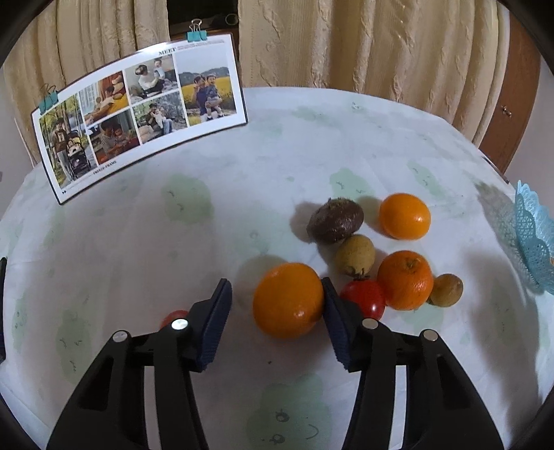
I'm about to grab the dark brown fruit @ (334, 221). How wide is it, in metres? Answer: 0.027 metres.
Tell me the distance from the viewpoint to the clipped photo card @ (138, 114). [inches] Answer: 7.5 inches.
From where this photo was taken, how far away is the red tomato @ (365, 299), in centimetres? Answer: 10.2 centimetres.
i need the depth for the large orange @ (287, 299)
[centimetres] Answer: 9.3 centimetres.
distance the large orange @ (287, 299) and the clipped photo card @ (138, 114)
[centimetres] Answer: 25.9 centimetres.
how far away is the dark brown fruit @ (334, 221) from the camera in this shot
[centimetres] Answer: 12.8 centimetres.
